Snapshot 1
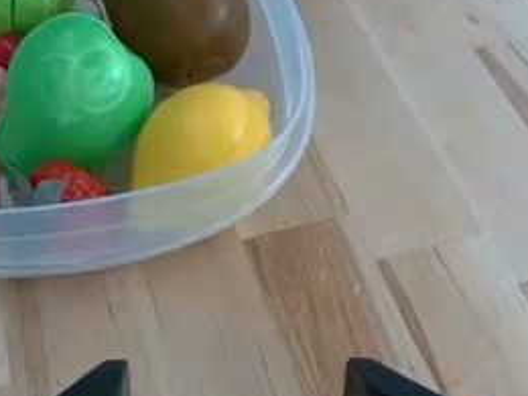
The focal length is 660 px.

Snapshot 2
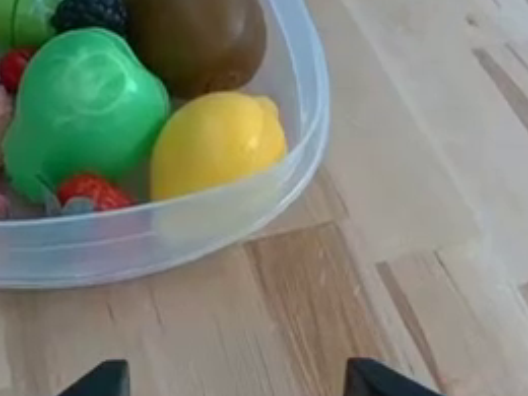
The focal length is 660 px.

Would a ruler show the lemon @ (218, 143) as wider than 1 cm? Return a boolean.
true
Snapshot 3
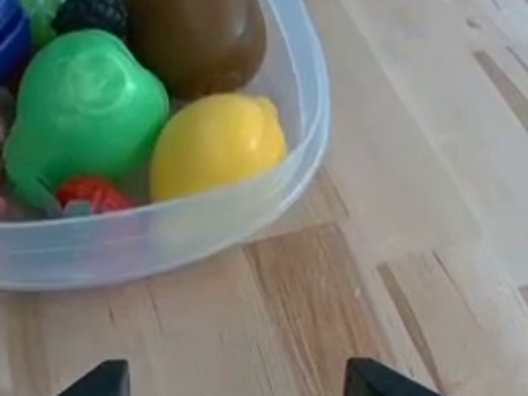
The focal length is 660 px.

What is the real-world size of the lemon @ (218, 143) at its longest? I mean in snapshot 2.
4.3 cm
